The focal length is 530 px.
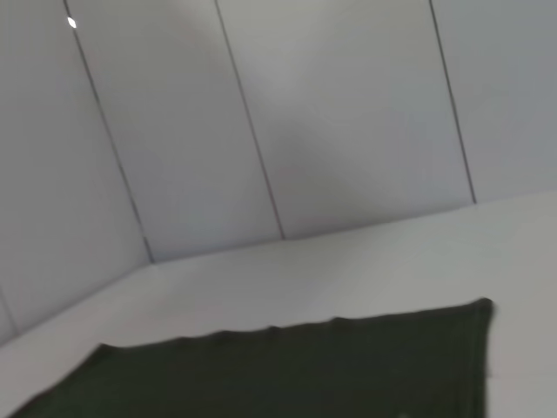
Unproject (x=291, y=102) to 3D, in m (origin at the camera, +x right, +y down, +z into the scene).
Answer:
(0.017, -0.211, 1.022)

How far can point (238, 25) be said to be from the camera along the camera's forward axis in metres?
1.023

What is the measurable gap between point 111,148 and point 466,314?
37.58 inches

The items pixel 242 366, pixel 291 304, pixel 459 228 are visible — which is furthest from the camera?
pixel 459 228

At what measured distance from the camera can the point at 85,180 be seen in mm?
1165

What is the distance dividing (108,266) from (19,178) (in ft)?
0.885

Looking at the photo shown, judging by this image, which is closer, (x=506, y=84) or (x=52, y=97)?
(x=506, y=84)

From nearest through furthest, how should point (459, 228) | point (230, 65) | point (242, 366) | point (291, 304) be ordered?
point (242, 366), point (291, 304), point (459, 228), point (230, 65)

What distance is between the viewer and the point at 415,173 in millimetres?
968

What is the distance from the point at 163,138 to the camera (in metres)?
1.169

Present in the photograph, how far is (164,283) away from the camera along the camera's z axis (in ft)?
3.462

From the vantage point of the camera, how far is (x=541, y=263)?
610 millimetres

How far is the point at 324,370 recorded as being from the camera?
50.1 cm

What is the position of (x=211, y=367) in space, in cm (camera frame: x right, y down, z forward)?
(-7.9, 17.3, 58.7)

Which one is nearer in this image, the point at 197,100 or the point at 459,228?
the point at 459,228

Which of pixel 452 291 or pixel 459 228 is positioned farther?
pixel 459 228

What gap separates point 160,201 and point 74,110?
270 mm

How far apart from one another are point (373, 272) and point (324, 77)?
410 mm

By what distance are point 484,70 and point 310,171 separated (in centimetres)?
36.1

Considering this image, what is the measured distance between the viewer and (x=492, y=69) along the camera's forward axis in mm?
870

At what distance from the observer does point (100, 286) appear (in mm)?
1165

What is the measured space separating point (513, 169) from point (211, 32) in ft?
2.037

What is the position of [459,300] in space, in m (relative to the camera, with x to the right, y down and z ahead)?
(0.189, 0.096, 0.572)
